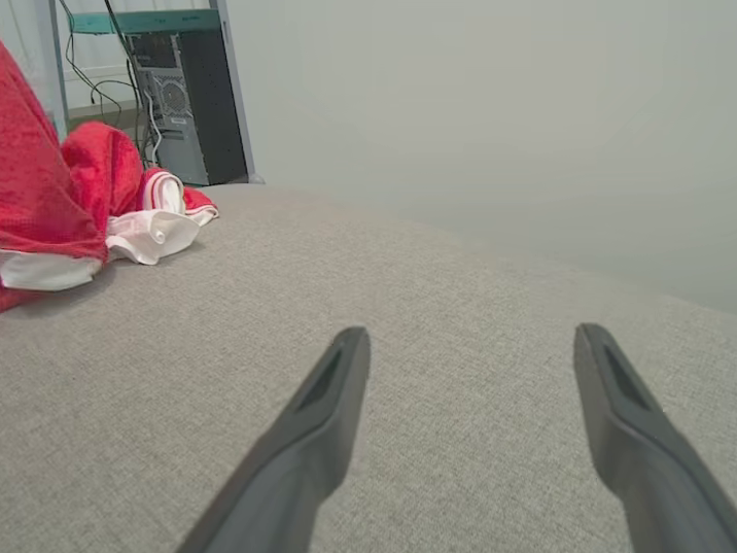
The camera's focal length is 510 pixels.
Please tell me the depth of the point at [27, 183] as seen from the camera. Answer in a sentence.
From the look of it, the point at [27, 183] is 33.0 centimetres from the camera.
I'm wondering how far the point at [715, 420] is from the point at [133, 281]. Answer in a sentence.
distance from the point at [133, 281] to the point at [715, 420] is roughly 34.5 centimetres
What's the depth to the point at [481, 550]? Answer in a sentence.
Looking through the camera, the point at [481, 550] is about 15.8 centimetres away.
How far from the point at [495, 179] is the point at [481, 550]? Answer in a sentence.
A straight line from the point at [481, 550] to the point at [495, 179] would be 58.0 centimetres long.
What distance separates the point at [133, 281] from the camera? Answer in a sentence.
The camera is separated from the point at [133, 281] by 35.8 centimetres.
